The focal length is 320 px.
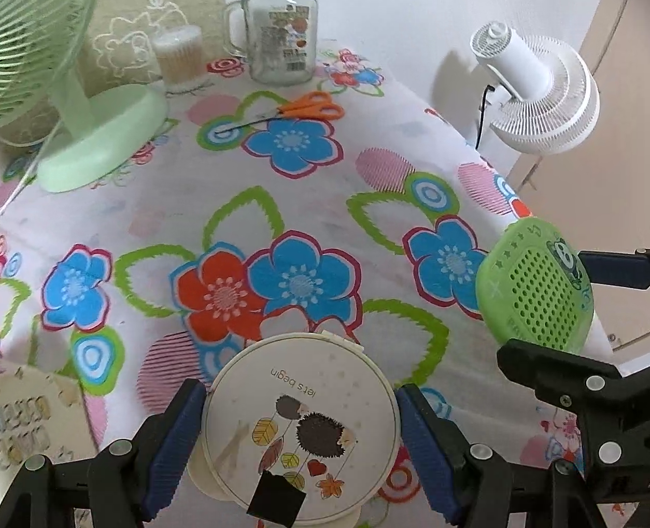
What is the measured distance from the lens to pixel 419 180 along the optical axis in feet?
0.849

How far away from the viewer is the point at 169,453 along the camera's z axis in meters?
0.070

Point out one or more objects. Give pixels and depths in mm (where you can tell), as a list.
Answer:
- glass jar [283,28]
- round hedgehog box [299,427]: 101 mm
- flowered tablecloth [243,219]: 224 mm
- green fan [10,54]

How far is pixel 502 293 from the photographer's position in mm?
121

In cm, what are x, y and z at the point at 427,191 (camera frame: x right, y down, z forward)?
(8.6, -6.2, 25.3)

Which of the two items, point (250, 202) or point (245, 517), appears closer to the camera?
point (245, 517)

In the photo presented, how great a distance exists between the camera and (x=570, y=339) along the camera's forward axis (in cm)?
11.9

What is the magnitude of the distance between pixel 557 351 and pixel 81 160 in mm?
376

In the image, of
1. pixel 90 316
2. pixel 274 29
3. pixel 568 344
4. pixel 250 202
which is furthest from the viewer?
pixel 274 29

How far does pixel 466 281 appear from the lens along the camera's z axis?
21.4cm

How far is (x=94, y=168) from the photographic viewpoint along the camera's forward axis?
9.41 inches

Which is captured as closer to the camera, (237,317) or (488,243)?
(237,317)

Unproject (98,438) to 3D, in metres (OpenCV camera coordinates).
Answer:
(-0.141, 0.106, 0.139)

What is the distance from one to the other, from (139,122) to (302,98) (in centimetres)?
17.1

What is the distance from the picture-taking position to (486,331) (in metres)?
0.197

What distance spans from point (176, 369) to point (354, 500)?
12.9 centimetres

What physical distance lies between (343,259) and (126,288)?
153 mm

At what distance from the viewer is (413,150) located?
279 millimetres
